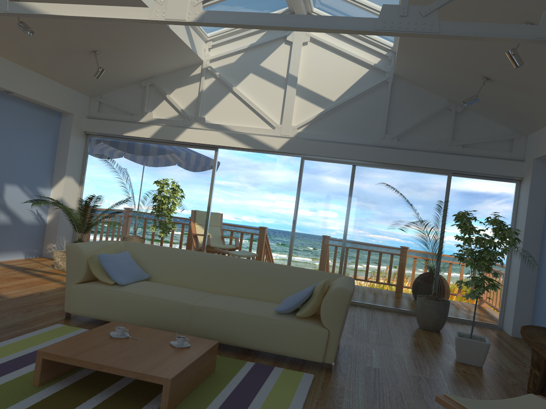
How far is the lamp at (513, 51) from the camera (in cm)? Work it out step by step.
Edge pixels: (525, 22), (514, 69)
Actual span ≈ 38.5 cm
Apparent span = √((525 − 514)² + (69 − 22)²) = 48 px
Focal length ≈ 470 px
Distance = focal length × actual span ÷ apparent span = 470 × 38.5 ÷ 48 = 377.0 cm
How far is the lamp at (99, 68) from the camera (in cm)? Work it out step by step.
Edge pixels: (96, 50), (99, 79)
Actual span ≈ 37.1 cm
Apparent span = √((99 − 96)² + (79 − 50)²) = 29 px
Distance = focal length × actual span ÷ apparent span = 470 × 37.1 ÷ 29 = 601.3 cm
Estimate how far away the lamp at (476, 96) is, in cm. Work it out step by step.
Edge pixels: (488, 78), (465, 106)
Actual span ≈ 40.5 cm
Apparent span = √((488 − 465)² + (106 − 78)²) = 36 px
Distance = focal length × actual span ÷ apparent span = 470 × 40.5 ÷ 36 = 528.8 cm
